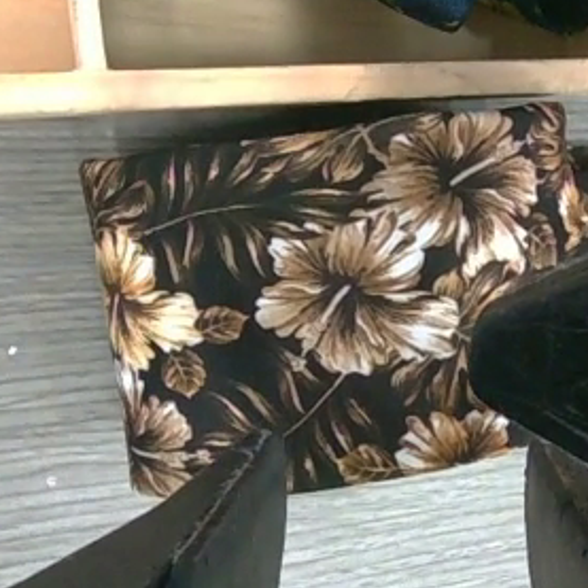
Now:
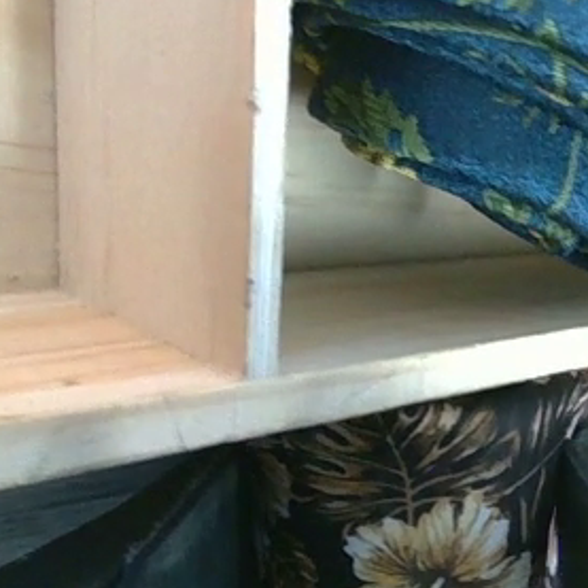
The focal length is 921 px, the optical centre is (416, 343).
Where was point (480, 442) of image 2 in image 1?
[342, 164]
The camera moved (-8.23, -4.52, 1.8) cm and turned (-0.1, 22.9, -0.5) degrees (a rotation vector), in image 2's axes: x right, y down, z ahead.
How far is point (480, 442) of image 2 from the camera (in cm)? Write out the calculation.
Match in image 1: (342, 164)
Lens distortion: small
Corrected for the turn = (342, 164) rotated by (0.1, -22.9, 0.5) degrees = (-62, 138)
Parallax in x = -62 - 480 = -542 px
Pixels from centre = -62 - 416 = -478 px
Depth = (focal length * move right - pixels from centre * move ahead) / parallax = (921 * (-8.23) - (-478) * 1.8) / (-542) = (-7579.83 - (-860.4)) / (-542) = -6719.43 / (-542) = 12.4 cm
